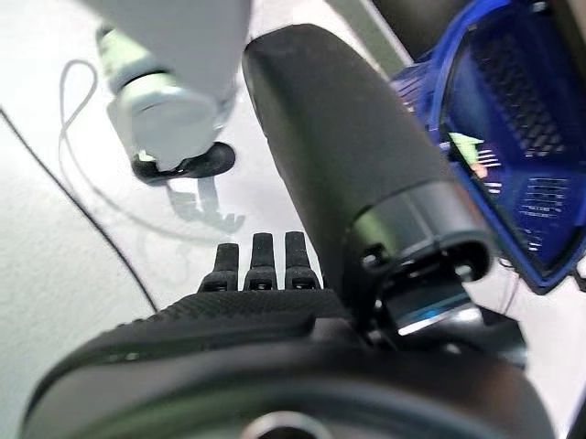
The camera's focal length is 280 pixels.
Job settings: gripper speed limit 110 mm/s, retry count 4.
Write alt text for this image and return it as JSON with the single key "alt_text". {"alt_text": "Wrist-camera view of a black robotic hand above a pale surface, with a blue plastic basket to the right"}
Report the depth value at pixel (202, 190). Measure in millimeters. It's 501 mm away.
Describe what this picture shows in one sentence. A black robotic hand with its fingers extended is seen close up over a pale surface, with a blue plastic basket on the right and a white and black mechanical part at the upper left.
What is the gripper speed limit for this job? 110 mm/s
